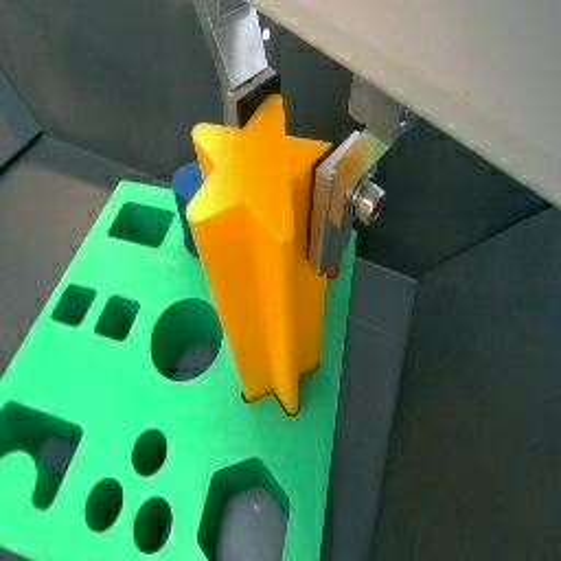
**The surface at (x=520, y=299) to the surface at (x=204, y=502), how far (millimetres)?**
230

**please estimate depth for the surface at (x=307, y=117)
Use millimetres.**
310

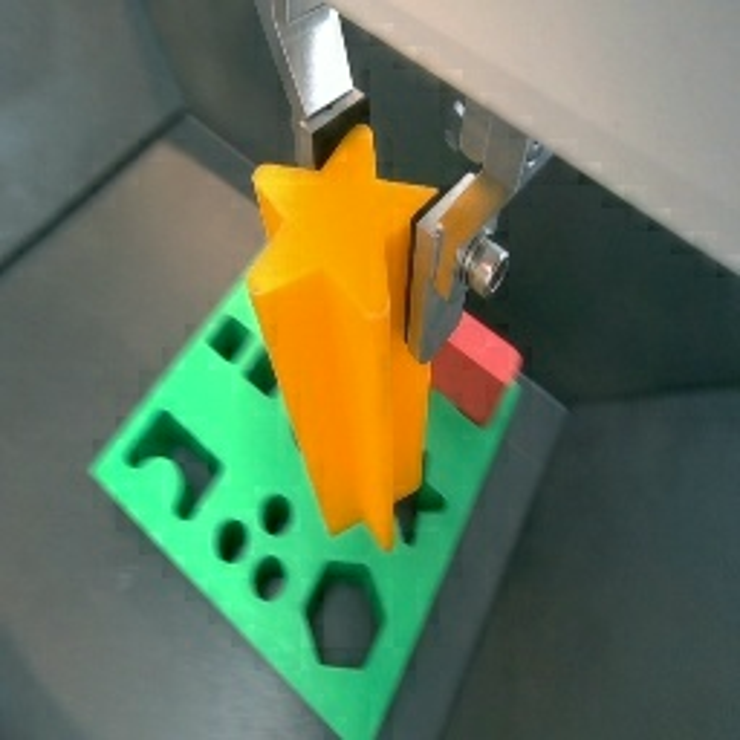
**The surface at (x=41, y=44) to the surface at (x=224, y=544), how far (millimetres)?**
422

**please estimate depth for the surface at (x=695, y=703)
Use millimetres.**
232

